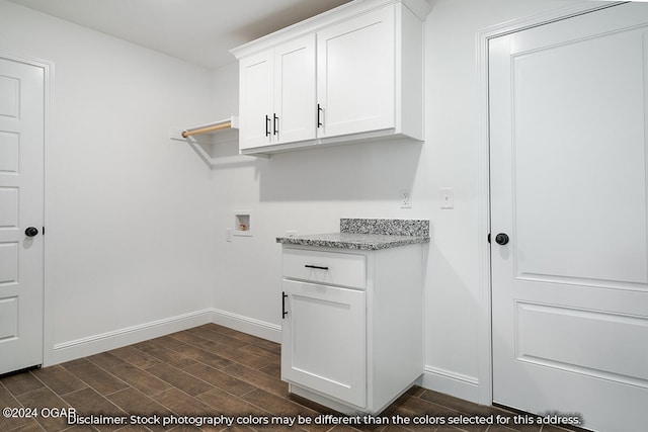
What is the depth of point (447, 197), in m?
2.236
